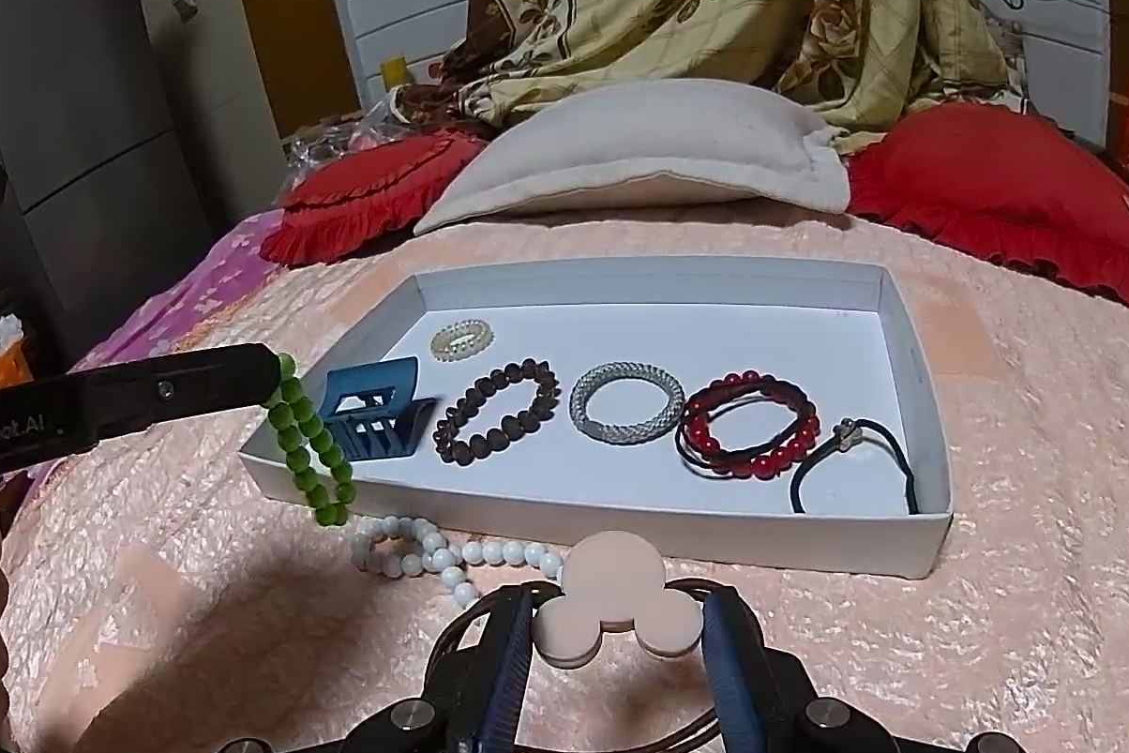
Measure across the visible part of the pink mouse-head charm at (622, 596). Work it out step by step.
Real size ≈ 3.0 cm
Endpoints: (542, 605), (677, 590)
Size in pixels = √((677 − 542)² + (605 − 590)²) = 136 px
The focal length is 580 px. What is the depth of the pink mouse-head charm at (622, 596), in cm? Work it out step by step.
Distance from the camera = focal length × real size / size in pixels = 580 × 3.0 / 136 = 12.8 cm
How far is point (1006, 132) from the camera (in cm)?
39.0
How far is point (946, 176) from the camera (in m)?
0.404
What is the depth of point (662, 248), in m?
0.442
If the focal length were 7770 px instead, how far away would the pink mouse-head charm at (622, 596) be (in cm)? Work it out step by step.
Distance from the camera = focal length × real size / size in pixels = 7770 × 3.0 / 136 = 171.4 cm
